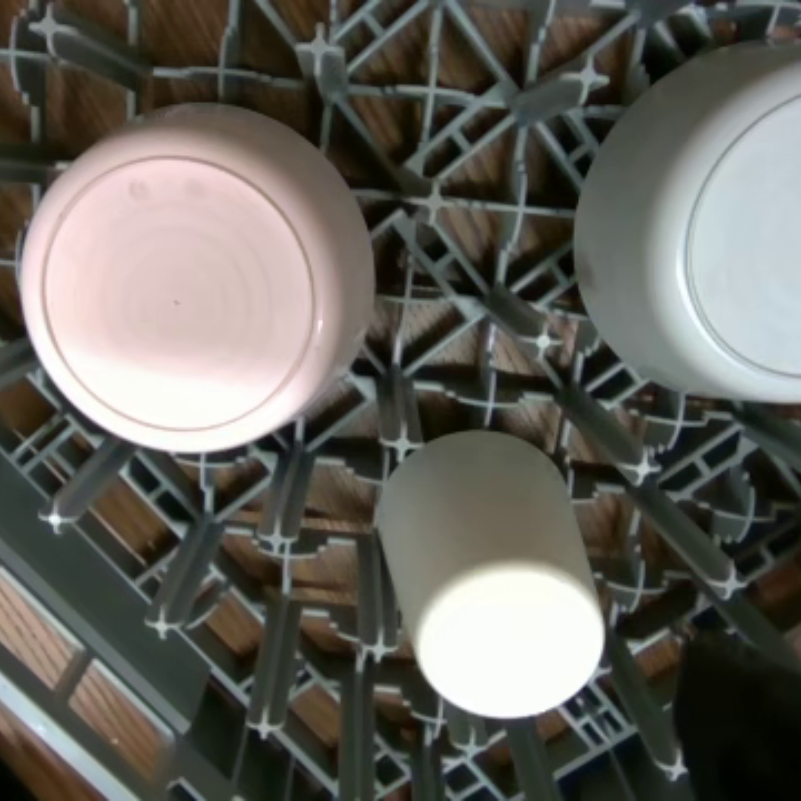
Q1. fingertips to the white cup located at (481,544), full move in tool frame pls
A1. You'd move 1.8 inches right, 2.4 inches down and 4.1 inches forward.

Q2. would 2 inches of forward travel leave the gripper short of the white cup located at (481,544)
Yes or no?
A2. yes

